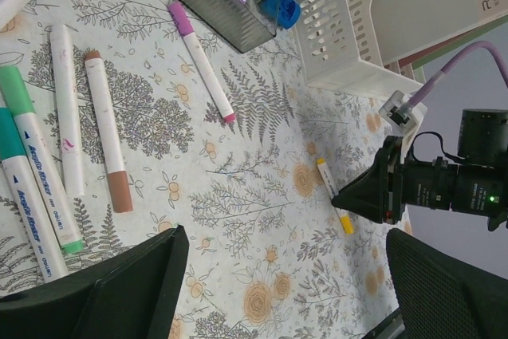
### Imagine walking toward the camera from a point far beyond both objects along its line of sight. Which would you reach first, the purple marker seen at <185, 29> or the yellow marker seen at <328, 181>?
the yellow marker

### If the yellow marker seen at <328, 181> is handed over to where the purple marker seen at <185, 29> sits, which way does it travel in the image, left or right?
left

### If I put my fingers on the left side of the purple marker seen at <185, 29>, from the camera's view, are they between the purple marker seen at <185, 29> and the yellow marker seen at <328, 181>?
no

